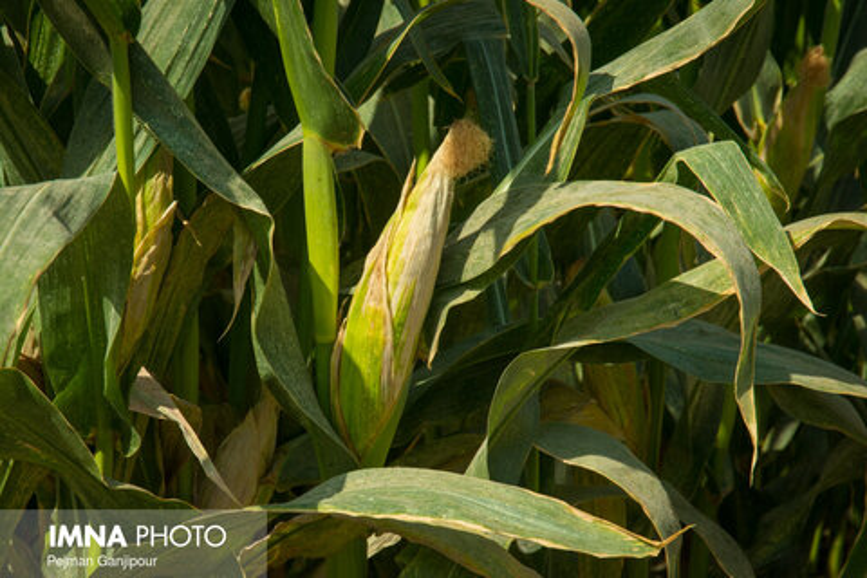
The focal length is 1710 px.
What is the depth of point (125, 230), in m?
1.271
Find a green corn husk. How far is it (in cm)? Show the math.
Pixel: (396, 300)
Endpoints: (349, 445), (465, 120)
Size in the image = sqrt((465 - 349)^2 + (445 - 120)^2) = 345 px
Physical size: about 26.1 cm
Distance from the camera = focal length * physical size / size in the image = 1710 * 26.1 / 345 = 129.4 cm
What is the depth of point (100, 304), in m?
1.302
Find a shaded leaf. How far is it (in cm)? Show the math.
Pixel: (465, 512)
Endpoints: (262, 508), (660, 544)
Size in the image = sqrt((660 - 262)^2 + (544 - 508)^2) = 400 px
Physical size: about 27.5 cm
Distance from the camera = focal length * physical size / size in the image = 1710 * 27.5 / 400 = 117.6 cm
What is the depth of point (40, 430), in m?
1.209
